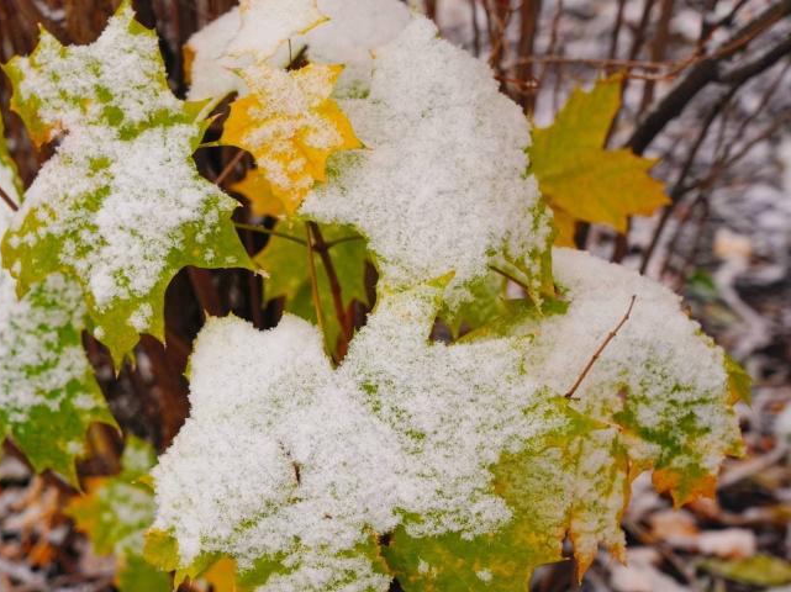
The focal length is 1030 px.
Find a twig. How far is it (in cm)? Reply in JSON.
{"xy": [332, 281], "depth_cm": 38.5}
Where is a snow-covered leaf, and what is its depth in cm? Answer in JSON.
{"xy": [354, 468], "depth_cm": 33.1}
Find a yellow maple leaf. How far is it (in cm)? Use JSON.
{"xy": [591, 165], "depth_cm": 41.0}
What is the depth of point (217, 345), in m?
0.353
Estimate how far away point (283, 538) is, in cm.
33.1
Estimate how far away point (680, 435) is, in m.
0.359
